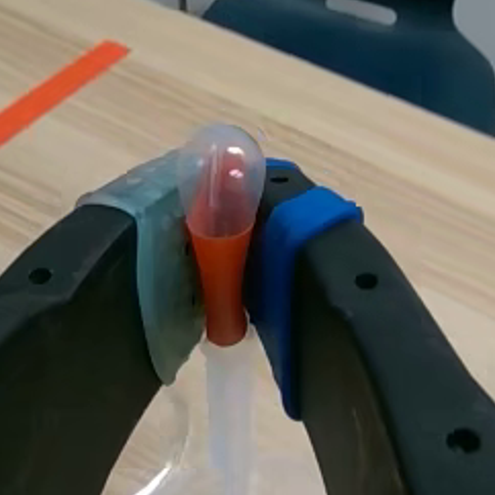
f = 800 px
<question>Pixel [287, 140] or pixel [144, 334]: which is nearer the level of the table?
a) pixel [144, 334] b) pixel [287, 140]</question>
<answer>b)</answer>
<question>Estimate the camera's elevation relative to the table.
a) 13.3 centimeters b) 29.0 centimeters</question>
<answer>b)</answer>
